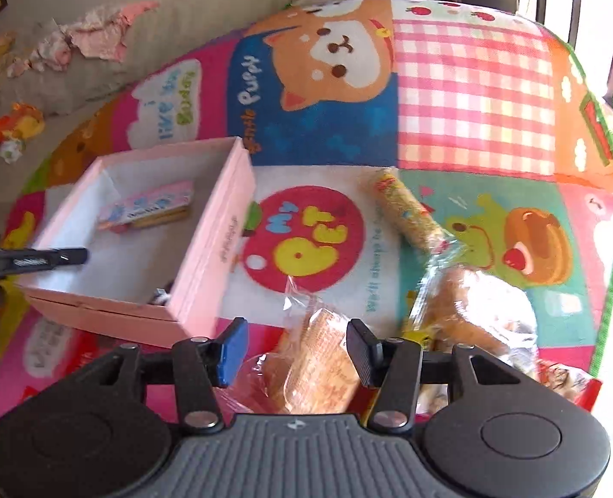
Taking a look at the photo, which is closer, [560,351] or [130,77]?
[560,351]

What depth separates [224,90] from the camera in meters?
0.35

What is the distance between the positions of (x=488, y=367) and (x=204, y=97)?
396mm

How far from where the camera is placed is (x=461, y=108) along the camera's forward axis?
294mm

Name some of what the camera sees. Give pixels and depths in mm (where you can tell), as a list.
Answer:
- yellow wrapped snack roll (407,208): 277 mm
- small toy (19,125)
- bagged bread (317,372)
- box (223,226): 260 mm

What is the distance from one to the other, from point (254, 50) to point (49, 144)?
39.31 inches

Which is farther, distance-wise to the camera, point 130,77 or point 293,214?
point 130,77

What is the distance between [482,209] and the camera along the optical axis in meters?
0.29

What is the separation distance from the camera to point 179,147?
1.014ft

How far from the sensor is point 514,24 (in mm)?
260

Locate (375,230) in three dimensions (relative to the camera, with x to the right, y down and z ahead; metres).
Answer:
(0.064, -0.018, 0.296)

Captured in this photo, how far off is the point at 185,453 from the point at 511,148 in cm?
38.5

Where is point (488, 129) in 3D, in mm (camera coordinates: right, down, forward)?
(201, -130, 295)

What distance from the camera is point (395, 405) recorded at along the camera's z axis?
6.1 cm

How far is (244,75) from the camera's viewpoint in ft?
1.11

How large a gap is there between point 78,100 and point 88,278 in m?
1.23

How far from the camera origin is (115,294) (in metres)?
0.27

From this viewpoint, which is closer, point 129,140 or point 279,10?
point 129,140
